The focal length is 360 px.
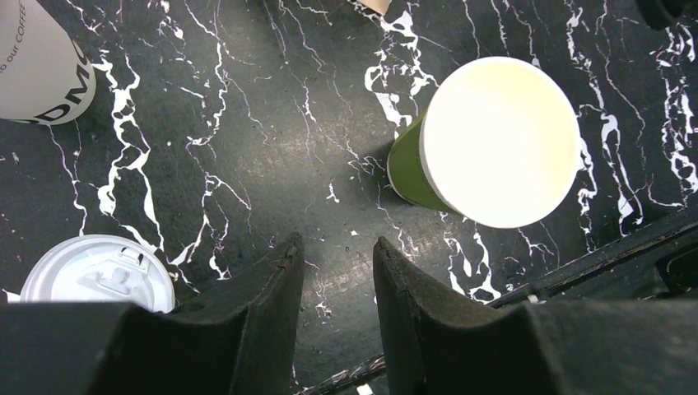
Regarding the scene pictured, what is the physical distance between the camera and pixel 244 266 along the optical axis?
26.3 cm

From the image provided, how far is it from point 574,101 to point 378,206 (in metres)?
0.20

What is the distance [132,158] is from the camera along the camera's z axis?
9.91 inches

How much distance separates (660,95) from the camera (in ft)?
1.09

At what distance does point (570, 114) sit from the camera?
187mm

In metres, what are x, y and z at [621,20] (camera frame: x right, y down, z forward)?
(0.259, -0.168, 0.327)

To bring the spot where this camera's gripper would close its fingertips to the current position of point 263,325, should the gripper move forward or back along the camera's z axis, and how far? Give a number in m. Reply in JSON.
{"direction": "back", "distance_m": 0.075}

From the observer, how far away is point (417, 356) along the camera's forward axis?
62 millimetres

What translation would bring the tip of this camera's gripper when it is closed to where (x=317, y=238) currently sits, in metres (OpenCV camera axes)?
(-0.017, 0.011, 0.124)

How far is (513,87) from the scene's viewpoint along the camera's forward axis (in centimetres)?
18.3

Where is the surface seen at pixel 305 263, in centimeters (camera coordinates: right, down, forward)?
(-2.8, 4.8, 27.1)

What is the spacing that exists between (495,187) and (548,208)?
0.03m

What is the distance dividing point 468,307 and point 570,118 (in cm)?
16.0

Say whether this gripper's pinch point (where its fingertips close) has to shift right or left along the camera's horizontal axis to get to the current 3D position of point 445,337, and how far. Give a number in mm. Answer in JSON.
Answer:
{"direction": "right", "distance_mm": 16}

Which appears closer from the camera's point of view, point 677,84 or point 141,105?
point 141,105

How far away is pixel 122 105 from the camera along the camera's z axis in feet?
0.82

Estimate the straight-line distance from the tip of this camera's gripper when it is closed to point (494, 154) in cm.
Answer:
9.5

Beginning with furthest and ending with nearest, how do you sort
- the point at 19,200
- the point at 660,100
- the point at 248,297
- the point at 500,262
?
1. the point at 660,100
2. the point at 500,262
3. the point at 19,200
4. the point at 248,297

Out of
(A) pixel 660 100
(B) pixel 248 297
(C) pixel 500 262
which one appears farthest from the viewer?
(A) pixel 660 100

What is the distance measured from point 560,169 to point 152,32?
0.929 feet

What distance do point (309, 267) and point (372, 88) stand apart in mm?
149

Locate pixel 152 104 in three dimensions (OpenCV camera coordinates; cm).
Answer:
(-13.7, -6.9, 25.5)

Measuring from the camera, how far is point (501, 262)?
0.982 feet

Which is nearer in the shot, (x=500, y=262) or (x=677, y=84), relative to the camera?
(x=500, y=262)

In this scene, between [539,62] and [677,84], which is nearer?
[539,62]

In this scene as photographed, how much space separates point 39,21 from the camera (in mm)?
180

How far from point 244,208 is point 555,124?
20.6cm
